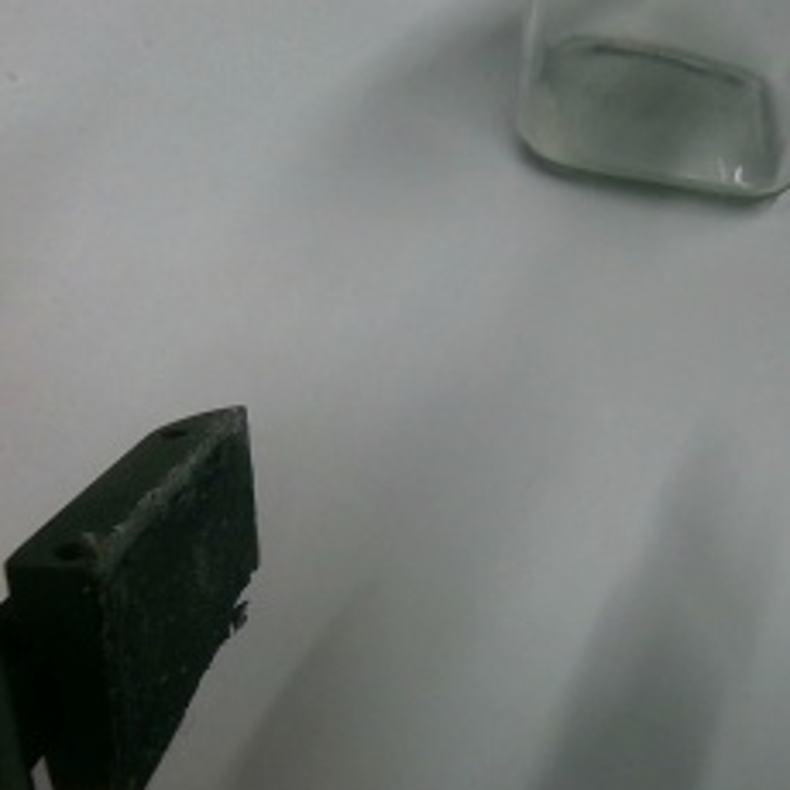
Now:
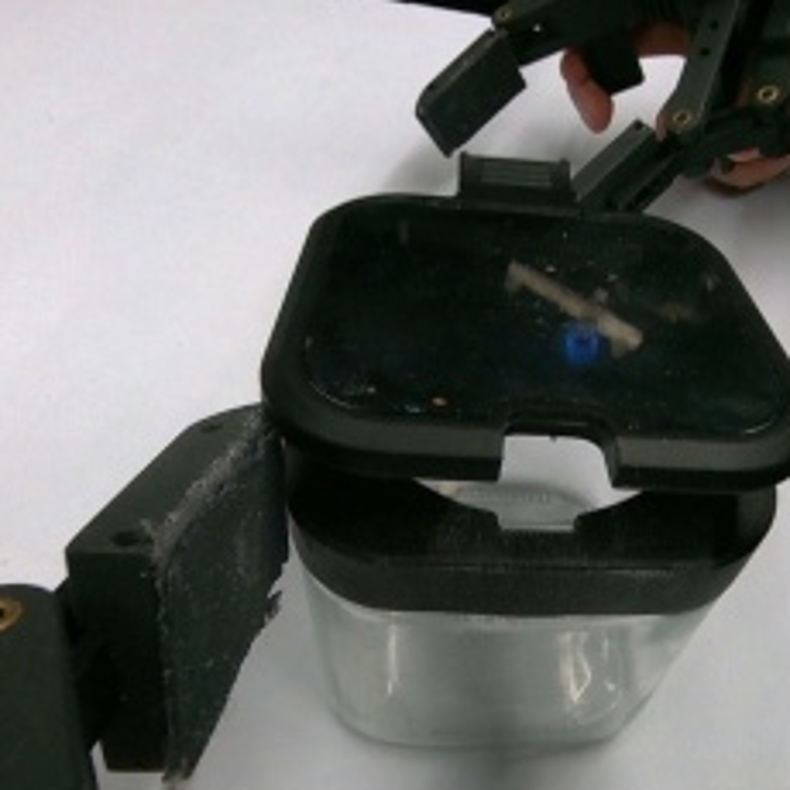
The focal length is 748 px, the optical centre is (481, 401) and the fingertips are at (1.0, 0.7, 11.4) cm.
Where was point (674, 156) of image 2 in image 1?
out of view
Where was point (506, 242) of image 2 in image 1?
out of view
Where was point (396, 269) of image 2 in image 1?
out of view
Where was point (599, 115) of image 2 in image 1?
out of view
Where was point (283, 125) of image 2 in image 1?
out of view
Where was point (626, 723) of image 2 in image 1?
[784, 187]
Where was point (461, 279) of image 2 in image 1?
out of view
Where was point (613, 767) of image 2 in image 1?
[763, 228]
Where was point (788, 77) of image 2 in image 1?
out of view
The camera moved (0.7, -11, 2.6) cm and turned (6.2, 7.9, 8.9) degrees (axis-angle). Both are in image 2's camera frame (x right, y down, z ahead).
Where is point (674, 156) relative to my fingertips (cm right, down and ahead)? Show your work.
Same point in image 1: out of view, so can't triangulate
Depth by eye: about 21.0 cm
Right of the camera = (x - centre x) * depth / focal length = (674 - 481) * 21.0 / 748 = 5.4 cm
Down from the camera = (y - centre y) * depth / focal length = (156 - 401) * 21.0 / 748 = -6.9 cm
Offset = (right, down, depth) - fingertips = (5.4, -6.9, 21.0) - (1.0, 0.7, 11.4) = (4.4, -7.6, 9.6) cm
Between the fingers? no
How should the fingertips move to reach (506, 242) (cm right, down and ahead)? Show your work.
Same point in image 1: out of view, so can't triangulate
Depth by eye: about 12.5 cm
Right of the camera = (x - centre x) * depth / focal length = (506 - 481) * 12.5 / 748 = 0.4 cm
Down from the camera = (y - centre y) * depth / focal length = (242 - 401) * 12.5 / 748 = -2.7 cm
Offset = (right, down, depth) - fingertips = (0.4, -2.7, 12.5) - (1.0, 0.7, 11.4) = (-0.6, -3.4, 1.1) cm
Between the fingers? no
